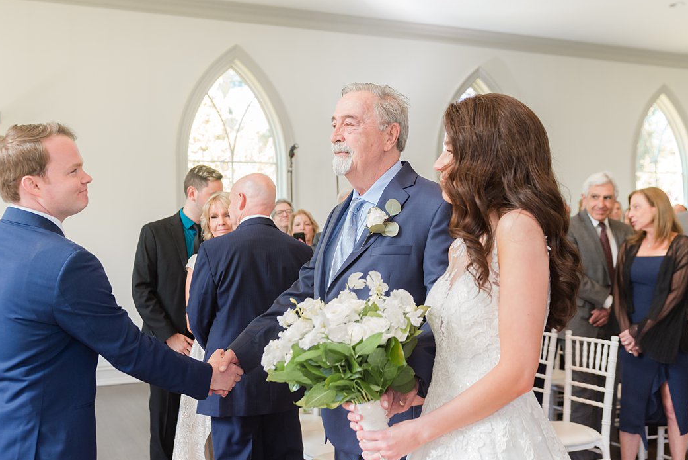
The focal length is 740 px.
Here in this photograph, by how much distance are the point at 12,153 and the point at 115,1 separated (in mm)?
6596

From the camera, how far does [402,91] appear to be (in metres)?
9.77

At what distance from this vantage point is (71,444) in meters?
2.02

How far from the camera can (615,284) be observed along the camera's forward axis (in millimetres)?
4586

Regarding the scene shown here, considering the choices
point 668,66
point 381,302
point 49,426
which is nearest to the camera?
point 381,302

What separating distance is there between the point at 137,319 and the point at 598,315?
531 cm

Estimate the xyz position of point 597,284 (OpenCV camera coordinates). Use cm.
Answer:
(171, 37, 508)

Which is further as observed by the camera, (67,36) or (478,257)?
(67,36)

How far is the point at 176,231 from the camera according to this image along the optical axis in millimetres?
4049

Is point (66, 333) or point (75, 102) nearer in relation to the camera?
point (66, 333)

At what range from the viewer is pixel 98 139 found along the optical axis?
8.07m

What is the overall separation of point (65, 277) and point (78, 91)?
21.4 ft

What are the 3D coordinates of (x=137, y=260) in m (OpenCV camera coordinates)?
(-1.14, 0.17, 4.06)

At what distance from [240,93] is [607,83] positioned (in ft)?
18.6

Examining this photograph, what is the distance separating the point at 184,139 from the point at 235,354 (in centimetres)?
614

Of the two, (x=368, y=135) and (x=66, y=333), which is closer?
(x=66, y=333)

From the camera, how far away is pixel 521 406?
180 cm

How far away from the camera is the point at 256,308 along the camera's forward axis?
3188 mm

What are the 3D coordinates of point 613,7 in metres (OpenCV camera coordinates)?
(3.32, -2.74, 9.25)

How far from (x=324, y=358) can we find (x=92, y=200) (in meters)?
7.01

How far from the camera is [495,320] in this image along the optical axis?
70.9 inches

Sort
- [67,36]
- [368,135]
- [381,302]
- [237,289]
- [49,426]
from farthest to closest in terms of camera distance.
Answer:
[67,36]
[237,289]
[368,135]
[49,426]
[381,302]

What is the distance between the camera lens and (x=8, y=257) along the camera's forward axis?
203 centimetres
